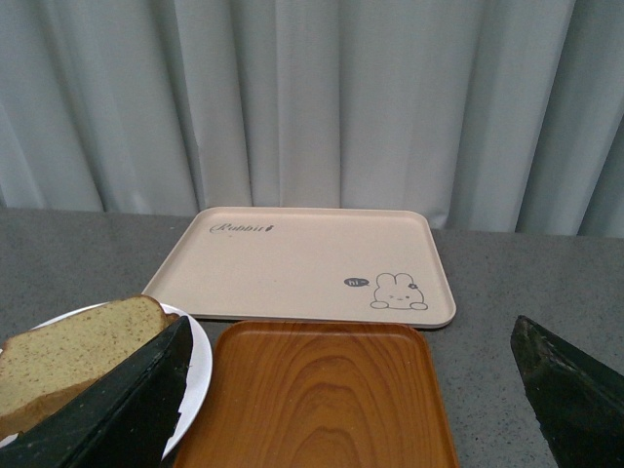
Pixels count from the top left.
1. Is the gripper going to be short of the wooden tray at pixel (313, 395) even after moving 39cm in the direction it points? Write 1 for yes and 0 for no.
0
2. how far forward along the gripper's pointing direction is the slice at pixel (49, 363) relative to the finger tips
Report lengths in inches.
5.7in
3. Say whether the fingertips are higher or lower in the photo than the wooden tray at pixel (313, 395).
higher
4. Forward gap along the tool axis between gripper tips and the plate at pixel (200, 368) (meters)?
0.171m
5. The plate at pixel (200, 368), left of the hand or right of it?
left
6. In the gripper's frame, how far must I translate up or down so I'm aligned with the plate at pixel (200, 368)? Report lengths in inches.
down: 8.3in
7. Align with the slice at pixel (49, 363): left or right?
left
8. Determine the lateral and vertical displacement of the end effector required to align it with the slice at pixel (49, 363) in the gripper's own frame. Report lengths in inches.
left: 8.8in, then down: 7.0in
